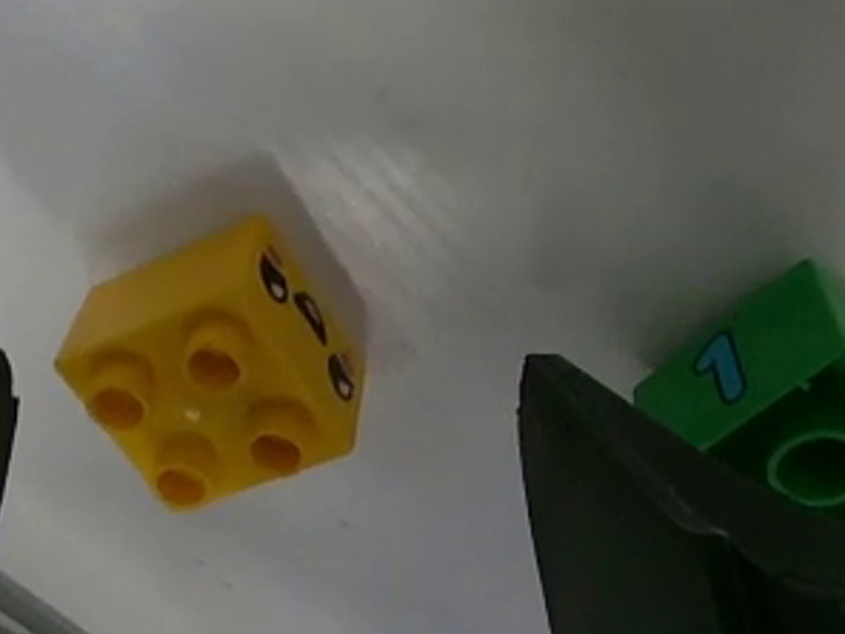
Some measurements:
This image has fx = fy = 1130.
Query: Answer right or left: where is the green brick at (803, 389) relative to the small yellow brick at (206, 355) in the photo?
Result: right
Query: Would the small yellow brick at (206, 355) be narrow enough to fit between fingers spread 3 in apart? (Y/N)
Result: Y.
